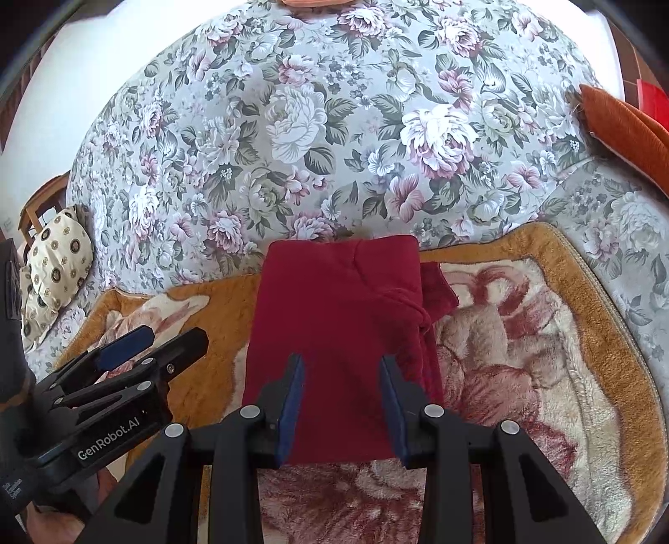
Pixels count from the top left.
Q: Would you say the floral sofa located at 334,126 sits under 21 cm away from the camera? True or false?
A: false
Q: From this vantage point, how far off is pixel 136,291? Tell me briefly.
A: It's 52.4 cm away.
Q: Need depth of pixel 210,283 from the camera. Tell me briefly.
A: Pixel 210,283 sits about 45.5 cm away.
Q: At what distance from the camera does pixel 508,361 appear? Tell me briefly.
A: That's 20.2 cm.
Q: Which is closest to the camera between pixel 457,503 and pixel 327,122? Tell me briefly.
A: Pixel 457,503 is nearer the lens.
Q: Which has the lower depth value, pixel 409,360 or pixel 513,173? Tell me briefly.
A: Pixel 409,360 is closest.
